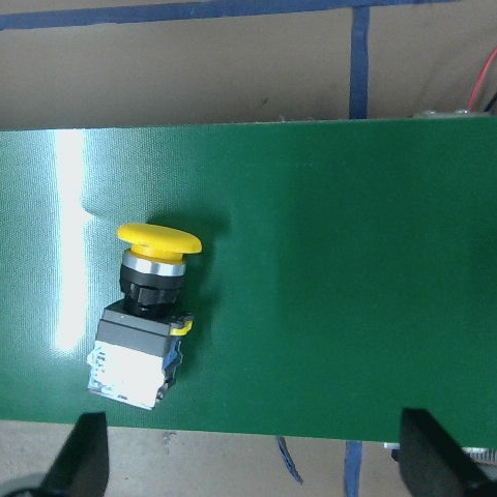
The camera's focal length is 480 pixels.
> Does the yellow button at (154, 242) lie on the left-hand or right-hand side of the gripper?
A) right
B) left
B
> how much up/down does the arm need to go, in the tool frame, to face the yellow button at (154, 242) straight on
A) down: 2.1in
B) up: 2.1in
B
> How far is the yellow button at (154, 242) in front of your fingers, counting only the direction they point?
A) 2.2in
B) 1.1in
A
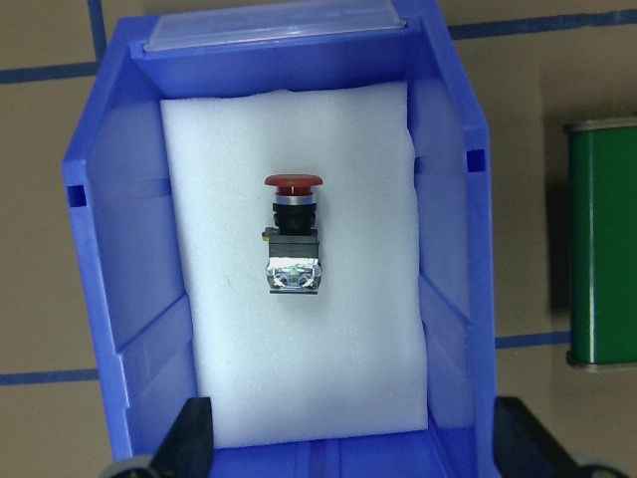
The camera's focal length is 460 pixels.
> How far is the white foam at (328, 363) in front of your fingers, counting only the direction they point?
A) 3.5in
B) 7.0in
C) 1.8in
B
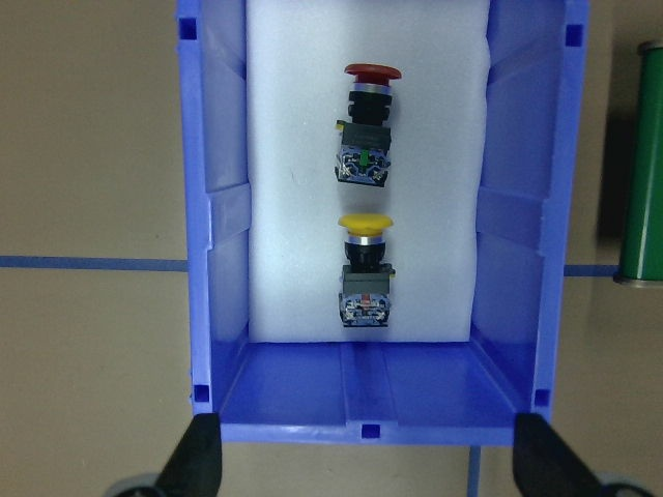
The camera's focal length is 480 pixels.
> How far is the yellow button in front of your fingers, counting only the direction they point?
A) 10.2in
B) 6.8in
B
